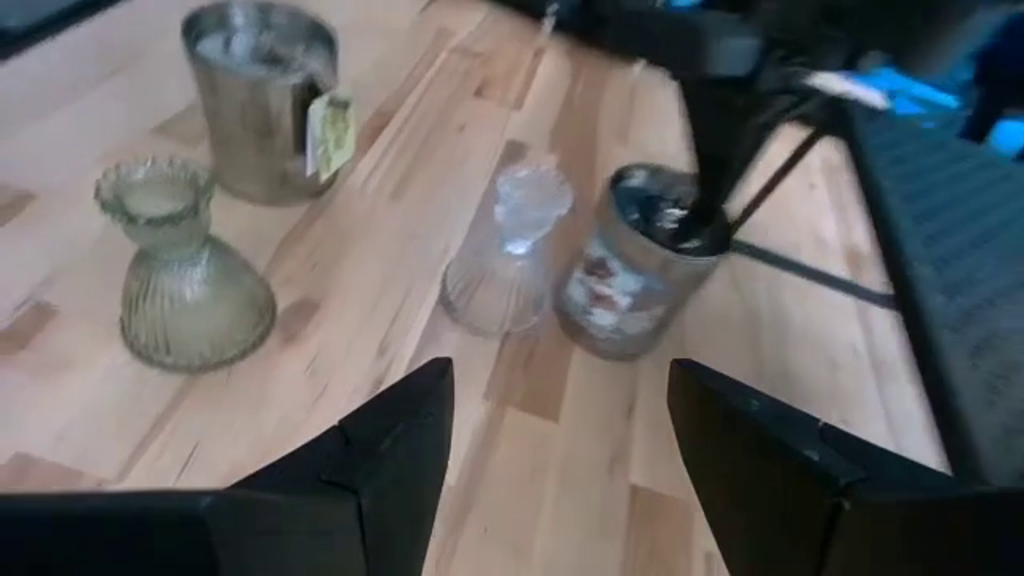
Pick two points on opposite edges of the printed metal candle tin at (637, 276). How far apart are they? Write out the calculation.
Physical size ~ 11.9 cm
Endpoints: (599, 356), (687, 175)
Apparent size = sqrt((687 - 599)**2 + (356 - 175)**2) = 201 px
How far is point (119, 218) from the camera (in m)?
0.188
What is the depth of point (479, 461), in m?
0.262
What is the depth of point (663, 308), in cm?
28.7
